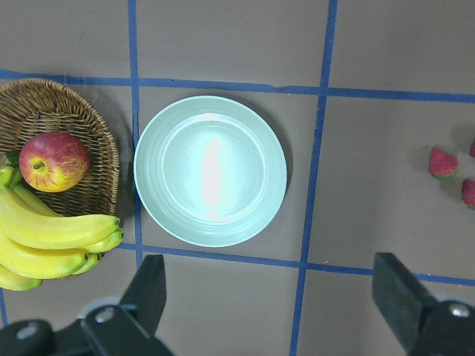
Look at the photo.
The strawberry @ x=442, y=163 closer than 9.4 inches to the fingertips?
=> No
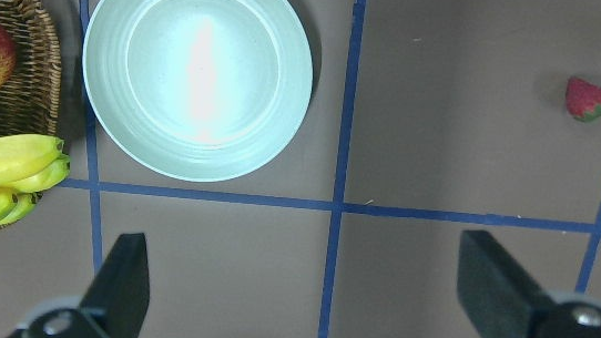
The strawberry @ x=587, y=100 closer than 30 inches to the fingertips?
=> Yes
